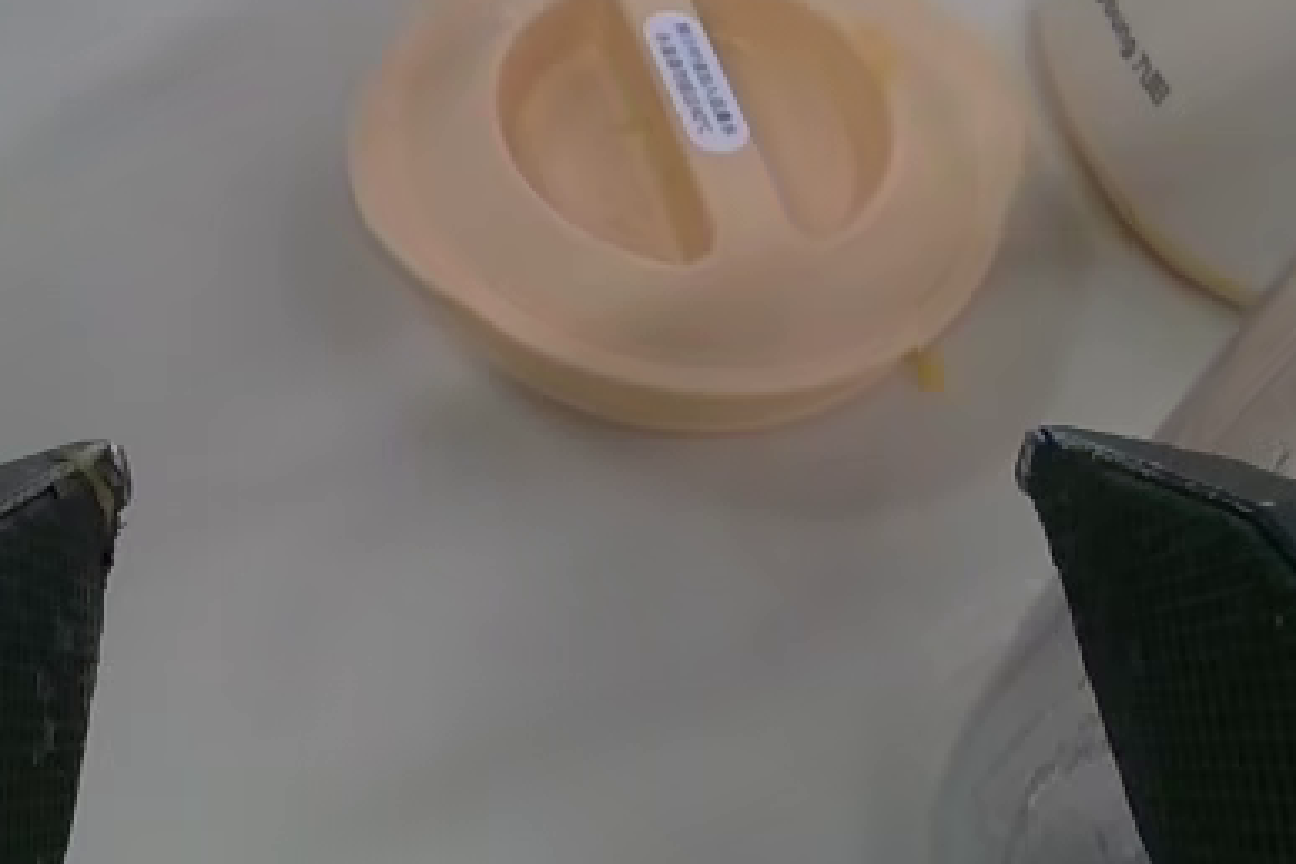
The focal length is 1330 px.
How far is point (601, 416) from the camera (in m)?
0.260
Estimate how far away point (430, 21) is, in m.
0.286
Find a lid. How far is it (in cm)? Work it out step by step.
Location: (694, 165)
Endpoints: (391, 54), (972, 286)
Apparent span = √((972 − 391)² + (286 − 54)²) = 626 px
True span ≈ 12.8 cm
Depth = focal length × true span / apparent span = 1330 × 12.8 / 626 = 27.2 cm
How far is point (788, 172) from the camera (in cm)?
27.4
